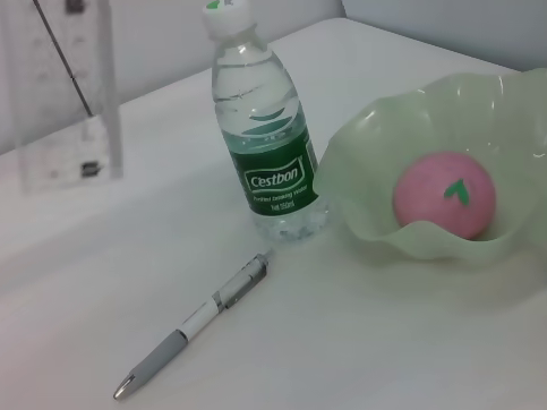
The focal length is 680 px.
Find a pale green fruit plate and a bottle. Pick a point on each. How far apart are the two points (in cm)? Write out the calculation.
Pale green fruit plate: pixel (519, 122), depth ≈ 52.9 cm
Bottle: pixel (259, 111), depth ≈ 45.9 cm
Offset in the image plane ≈ 19.2 cm
Depth offset = 52.9 - 45.9 = 7.0 cm
Straight-line distance = √(offset in the image plane² + depth offset²) = √(19.2² + 7.0²) = 20.4 cm
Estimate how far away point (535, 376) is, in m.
0.36
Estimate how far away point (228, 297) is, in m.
0.46
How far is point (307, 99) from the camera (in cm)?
73.2
